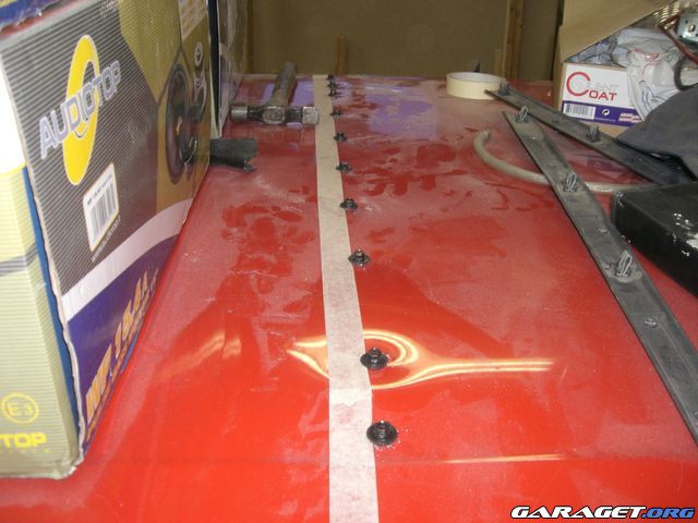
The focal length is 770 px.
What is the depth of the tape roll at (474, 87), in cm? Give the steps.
Edges: (445, 79), (501, 84)
True size ≈ 8.5 cm
Apparent size = √((501 - 445)² + (84 - 79)²) = 56 px
Distance = focal length × true size / apparent size = 770 × 8.5 / 56 = 116.9 cm
